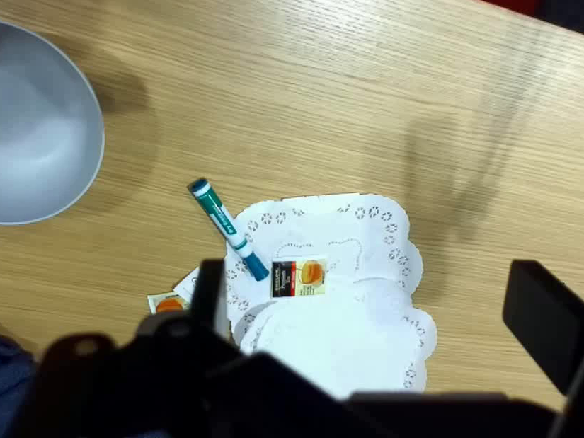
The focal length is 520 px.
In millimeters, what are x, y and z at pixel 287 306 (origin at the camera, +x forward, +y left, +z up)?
(616, 6, -104)

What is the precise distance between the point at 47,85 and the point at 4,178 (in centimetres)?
9.8

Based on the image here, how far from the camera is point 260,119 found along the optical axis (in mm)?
518

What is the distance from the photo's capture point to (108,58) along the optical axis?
46.6 centimetres

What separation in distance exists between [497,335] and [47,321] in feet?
1.847

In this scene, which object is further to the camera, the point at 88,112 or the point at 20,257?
the point at 20,257

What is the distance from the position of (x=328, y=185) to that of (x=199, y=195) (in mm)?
140

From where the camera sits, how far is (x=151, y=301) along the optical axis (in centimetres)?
57.3

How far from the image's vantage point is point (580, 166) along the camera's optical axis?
61.7 centimetres

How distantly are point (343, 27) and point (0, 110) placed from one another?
1.075 feet

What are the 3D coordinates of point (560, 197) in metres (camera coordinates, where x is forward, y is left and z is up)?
(0.630, -0.316, 0.025)

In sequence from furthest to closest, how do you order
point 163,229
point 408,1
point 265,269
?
point 265,269 → point 163,229 → point 408,1

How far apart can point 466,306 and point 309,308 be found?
206 millimetres

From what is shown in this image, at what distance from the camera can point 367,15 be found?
1.636ft

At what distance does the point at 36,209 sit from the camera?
0.454m

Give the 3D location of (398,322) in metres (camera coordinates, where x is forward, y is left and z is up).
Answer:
(0.661, -0.133, -0.130)

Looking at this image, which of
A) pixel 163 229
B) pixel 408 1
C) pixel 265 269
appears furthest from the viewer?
pixel 265 269

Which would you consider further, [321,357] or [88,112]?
[321,357]

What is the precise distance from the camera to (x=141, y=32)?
0.463 metres

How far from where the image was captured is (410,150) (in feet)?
1.854

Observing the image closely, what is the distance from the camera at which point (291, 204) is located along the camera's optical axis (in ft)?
1.847

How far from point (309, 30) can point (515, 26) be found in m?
0.211
